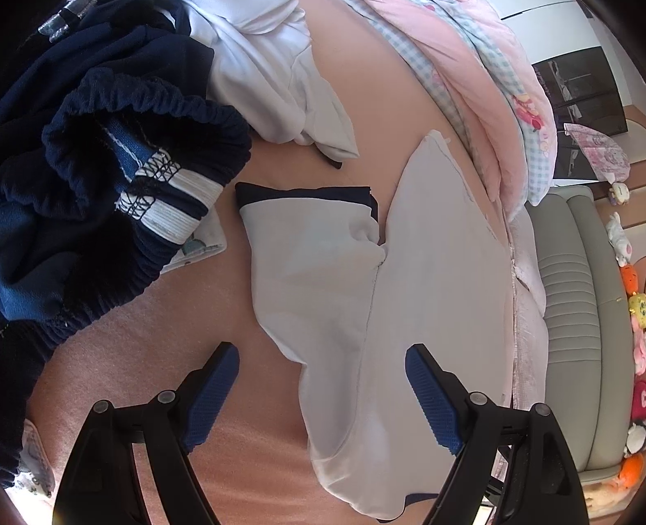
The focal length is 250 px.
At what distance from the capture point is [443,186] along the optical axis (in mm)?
311

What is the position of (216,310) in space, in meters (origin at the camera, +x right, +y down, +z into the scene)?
(-0.051, 0.023, 0.111)

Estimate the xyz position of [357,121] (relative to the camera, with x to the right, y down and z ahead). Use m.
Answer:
(0.037, -0.151, 0.239)

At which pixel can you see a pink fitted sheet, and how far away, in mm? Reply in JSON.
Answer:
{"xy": [243, 448], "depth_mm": 96}

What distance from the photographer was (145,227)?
0.206 ft

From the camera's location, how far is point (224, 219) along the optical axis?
0.125 m

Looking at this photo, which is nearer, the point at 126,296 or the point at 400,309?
the point at 126,296

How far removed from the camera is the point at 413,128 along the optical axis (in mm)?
344

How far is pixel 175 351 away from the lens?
9.3 centimetres

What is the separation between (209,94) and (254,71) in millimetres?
27

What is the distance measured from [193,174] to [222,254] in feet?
0.187

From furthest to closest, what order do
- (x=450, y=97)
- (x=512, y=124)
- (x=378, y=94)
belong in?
(x=450, y=97), (x=512, y=124), (x=378, y=94)

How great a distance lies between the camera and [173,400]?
63mm

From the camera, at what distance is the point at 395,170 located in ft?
0.850

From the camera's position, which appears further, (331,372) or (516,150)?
(516,150)

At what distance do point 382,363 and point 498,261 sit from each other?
0.376m

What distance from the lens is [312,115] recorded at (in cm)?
15.6

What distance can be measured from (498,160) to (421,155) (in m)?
0.458
